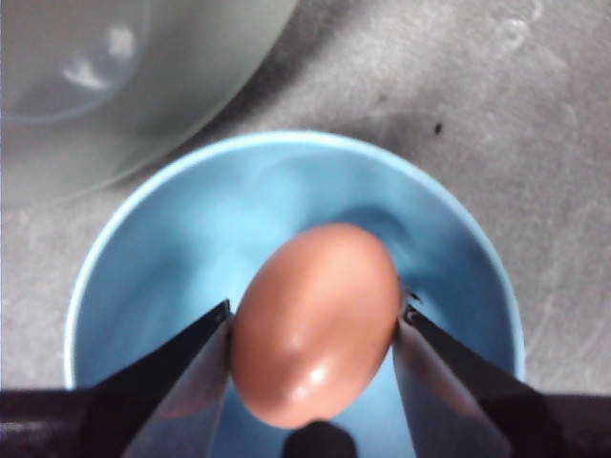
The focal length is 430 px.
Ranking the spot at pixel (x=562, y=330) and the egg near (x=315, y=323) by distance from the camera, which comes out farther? the spot at pixel (x=562, y=330)
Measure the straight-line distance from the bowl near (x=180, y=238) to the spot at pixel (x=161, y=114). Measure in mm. about 38 millimeters
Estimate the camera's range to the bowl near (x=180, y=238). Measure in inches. about 5.4 inches
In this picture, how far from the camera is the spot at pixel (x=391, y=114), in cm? about 16.9 centimeters
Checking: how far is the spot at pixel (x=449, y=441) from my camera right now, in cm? about 9.2 centimeters
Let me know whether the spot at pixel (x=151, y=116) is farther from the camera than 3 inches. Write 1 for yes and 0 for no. 1
